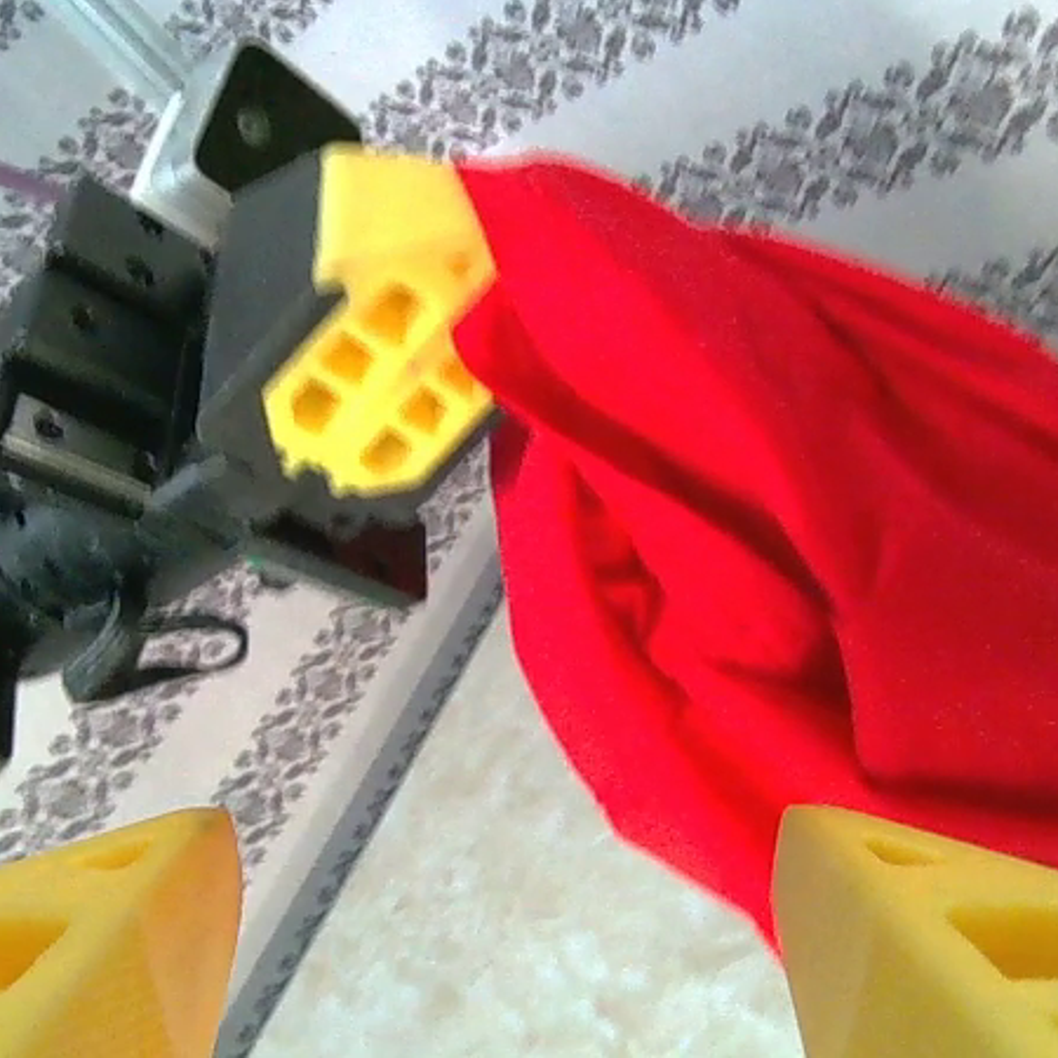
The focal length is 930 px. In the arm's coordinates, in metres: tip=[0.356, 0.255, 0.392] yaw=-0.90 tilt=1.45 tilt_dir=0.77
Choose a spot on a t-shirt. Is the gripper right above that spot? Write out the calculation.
T-shirt: pixel (856, 565)
Where the gripper would land: below the picture
Offset right in the picture ~ 0.036 m
Offset up in the picture ~ 0.065 m
Picture right, in the arm's axes = (cos(yaw), sin(yaw)) = (cos(-0.90), sin(-0.90)) = (0.622, -0.783)
Picture up, in the arm's axes = (-sin(yaw), cos(yaw)) = (0.783, 0.622)
Move = offset right * picture right + offset up * picture up = 0.036 * (0.622, -0.783) + 0.065 * (0.783, 0.622) = (0.073, 0.012) m
New position = tip + move = (0.356, 0.255) + (0.073, 0.012) = (0.429, 0.267) m
Distance to move = sqrt(0.073**2 + 0.012**2) = 0.074 m
Lined up (within 0.02 m)? 0.074 >= 0.02, so no
